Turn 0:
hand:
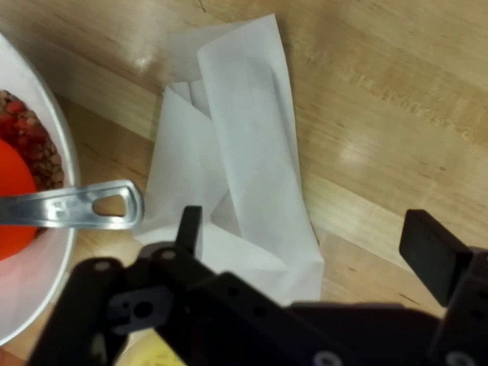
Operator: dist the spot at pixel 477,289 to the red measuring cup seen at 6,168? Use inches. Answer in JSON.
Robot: {"answer_in": 7.8}
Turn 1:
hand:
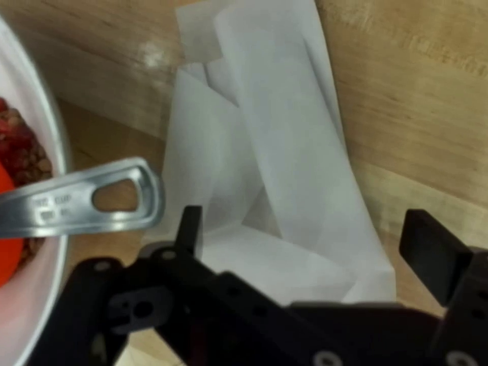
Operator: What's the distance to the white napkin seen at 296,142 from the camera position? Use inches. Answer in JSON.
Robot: {"answer_in": 6.6}
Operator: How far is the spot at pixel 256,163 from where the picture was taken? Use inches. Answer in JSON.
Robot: {"answer_in": 6.9}
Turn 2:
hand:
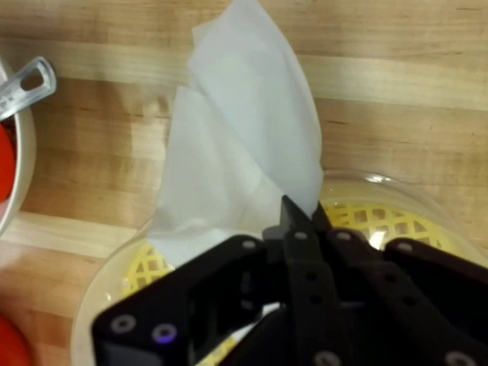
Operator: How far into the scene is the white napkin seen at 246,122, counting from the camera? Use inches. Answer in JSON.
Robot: {"answer_in": 6.8}
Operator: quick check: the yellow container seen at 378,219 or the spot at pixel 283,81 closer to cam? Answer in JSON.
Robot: {"answer": "spot at pixel 283,81"}
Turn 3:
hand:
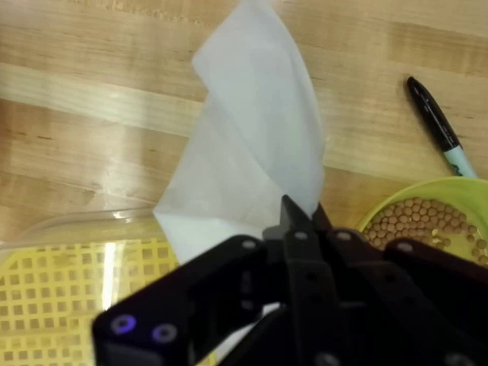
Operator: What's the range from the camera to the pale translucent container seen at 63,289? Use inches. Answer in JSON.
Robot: {"answer_in": 10.2}
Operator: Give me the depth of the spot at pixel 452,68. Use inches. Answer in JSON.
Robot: {"answer_in": 10.0}
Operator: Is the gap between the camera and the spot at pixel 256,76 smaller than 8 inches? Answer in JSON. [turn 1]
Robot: {"answer": true}
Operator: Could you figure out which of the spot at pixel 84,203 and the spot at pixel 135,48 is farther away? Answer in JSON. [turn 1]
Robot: {"answer": "spot at pixel 135,48"}
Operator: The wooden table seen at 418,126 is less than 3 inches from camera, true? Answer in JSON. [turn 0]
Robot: {"answer": false}
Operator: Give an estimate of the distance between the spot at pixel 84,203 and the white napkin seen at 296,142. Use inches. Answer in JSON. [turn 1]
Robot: {"answer_in": 3.8}
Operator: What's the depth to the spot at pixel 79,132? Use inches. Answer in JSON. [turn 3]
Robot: {"answer_in": 10.6}
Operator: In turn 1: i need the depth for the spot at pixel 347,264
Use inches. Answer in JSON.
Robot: {"answer_in": 6.5}
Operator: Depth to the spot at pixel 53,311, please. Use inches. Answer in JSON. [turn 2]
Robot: {"answer_in": 11.6}
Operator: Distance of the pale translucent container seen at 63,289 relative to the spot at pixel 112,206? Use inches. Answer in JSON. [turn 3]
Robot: {"answer_in": 2.6}
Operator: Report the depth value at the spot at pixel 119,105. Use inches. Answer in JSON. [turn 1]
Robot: {"answer_in": 7.1}
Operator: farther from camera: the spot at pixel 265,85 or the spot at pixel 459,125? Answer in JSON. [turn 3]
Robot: {"answer": "spot at pixel 459,125"}
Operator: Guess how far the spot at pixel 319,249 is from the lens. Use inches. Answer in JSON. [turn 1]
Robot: {"answer_in": 6.7}
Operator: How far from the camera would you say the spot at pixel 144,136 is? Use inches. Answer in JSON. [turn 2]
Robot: {"answer_in": 10.4}
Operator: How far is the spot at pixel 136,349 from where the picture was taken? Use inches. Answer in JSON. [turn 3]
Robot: {"answer_in": 2.9}
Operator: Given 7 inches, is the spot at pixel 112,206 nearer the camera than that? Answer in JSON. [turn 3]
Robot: {"answer": false}
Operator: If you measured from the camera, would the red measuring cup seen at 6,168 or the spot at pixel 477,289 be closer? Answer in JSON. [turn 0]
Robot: {"answer": "spot at pixel 477,289"}
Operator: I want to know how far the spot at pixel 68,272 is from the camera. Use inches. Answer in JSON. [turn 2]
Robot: {"answer_in": 11.3}
